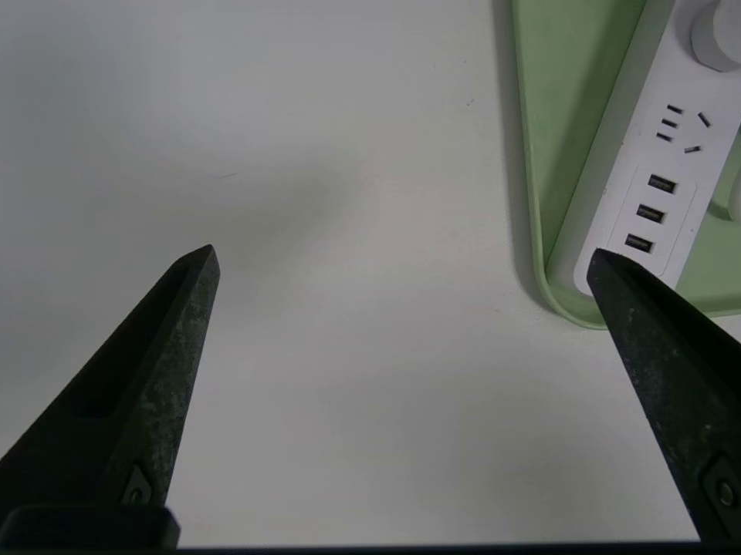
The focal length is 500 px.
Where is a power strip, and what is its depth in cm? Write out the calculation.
Location: (667, 132)
Edge pixels: (598, 128), (719, 175)
Apparent size = √((719 - 598)² + (175 - 128)²) = 130 px
Physical size ≈ 5.6 cm
Depth = focal length × physical size / apparent size = 500 × 5.6 / 130 = 21.5 cm
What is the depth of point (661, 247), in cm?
22.1
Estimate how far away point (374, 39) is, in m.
0.24
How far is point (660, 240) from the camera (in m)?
0.22
